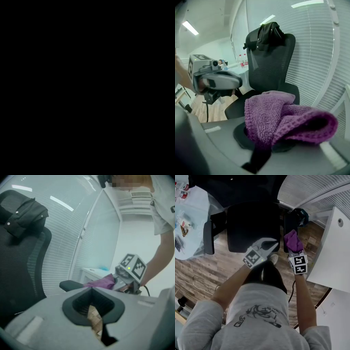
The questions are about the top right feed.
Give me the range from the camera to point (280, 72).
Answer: 39.4cm.
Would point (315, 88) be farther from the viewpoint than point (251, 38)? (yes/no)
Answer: No.
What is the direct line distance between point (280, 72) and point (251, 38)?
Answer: 42.9cm.
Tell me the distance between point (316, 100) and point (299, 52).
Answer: 44.9cm.
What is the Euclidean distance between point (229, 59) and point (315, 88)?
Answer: 432.6cm.
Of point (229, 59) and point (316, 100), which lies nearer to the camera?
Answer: Point (316, 100).
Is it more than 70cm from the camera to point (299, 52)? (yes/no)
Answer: No.
